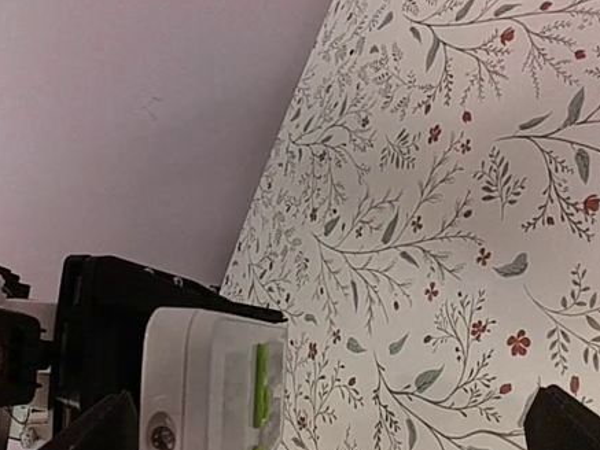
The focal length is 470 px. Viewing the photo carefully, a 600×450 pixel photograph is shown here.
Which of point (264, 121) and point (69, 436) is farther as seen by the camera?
point (264, 121)

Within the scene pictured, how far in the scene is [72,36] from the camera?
63.7 centimetres

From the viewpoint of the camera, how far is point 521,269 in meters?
0.271

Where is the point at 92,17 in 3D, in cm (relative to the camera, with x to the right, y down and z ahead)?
(-33.1, -31.8, 63.8)

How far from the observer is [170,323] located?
9.1 centimetres

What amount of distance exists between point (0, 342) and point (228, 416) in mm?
100

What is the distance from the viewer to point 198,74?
2.374 feet

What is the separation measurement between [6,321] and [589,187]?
0.964ft

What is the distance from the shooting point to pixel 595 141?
23.8 cm

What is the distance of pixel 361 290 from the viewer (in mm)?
425

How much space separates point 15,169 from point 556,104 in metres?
0.756

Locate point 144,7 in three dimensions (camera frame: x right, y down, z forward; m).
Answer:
(-0.251, -0.339, 0.660)

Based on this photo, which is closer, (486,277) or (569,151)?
(569,151)

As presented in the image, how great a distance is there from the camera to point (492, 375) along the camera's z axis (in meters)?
0.269

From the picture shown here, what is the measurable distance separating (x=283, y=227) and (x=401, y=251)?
26.5 cm

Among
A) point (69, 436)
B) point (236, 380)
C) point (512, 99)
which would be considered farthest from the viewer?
point (512, 99)

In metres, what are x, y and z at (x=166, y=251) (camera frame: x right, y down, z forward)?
(-0.235, 0.049, 0.808)

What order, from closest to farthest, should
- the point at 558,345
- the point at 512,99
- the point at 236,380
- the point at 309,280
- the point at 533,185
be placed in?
the point at 236,380
the point at 558,345
the point at 533,185
the point at 512,99
the point at 309,280

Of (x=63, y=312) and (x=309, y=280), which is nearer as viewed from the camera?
(x=63, y=312)

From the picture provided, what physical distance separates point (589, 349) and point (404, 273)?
18.1 cm

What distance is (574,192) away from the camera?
0.245 meters

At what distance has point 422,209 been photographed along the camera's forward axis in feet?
1.238

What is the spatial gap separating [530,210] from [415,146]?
5.99 inches
